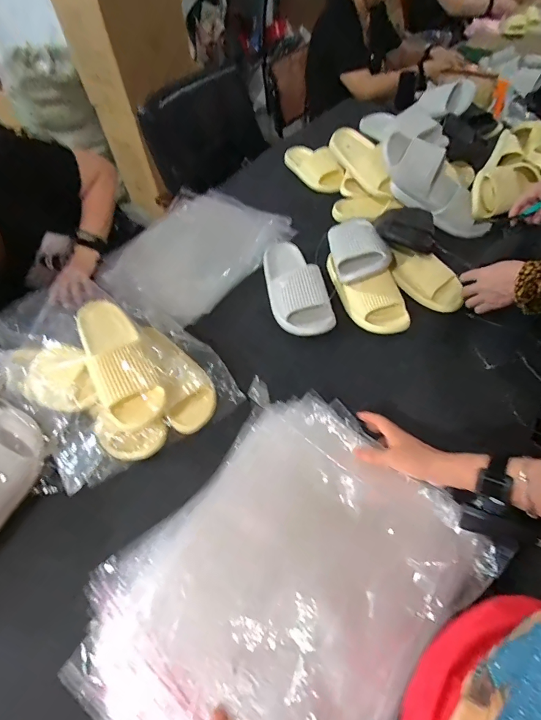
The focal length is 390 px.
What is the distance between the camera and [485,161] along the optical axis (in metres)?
1.068

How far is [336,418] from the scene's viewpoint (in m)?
0.567

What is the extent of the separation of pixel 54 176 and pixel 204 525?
2.770 ft

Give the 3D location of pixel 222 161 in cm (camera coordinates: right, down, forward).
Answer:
(-18.8, -77.8, 151.2)

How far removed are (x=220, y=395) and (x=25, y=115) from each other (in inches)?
98.78

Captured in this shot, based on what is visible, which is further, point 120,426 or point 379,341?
point 379,341

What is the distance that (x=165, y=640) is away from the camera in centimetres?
43.6

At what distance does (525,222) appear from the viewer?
2.643 ft

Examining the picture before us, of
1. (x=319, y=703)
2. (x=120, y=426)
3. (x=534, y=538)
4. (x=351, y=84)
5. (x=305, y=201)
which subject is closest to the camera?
(x=319, y=703)

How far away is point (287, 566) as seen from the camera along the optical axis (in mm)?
475

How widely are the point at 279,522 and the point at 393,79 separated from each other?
1.690 m

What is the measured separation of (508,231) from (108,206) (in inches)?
36.56

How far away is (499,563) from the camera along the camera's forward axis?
0.461 meters

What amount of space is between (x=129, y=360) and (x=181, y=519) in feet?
0.817

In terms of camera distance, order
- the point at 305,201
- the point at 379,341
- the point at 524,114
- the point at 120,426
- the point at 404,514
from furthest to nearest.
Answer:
1. the point at 524,114
2. the point at 305,201
3. the point at 379,341
4. the point at 120,426
5. the point at 404,514

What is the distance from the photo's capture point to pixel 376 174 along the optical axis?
3.165 ft

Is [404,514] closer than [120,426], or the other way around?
[404,514]

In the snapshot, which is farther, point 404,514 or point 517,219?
point 517,219

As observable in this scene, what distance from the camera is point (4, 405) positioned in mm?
599

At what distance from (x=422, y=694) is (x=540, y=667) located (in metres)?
0.247

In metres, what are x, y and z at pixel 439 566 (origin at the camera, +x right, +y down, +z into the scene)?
(0.198, 0.243, 0.454)

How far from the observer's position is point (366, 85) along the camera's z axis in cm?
163.1

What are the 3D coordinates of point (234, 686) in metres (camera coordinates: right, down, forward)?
(-0.039, 0.351, 0.416)
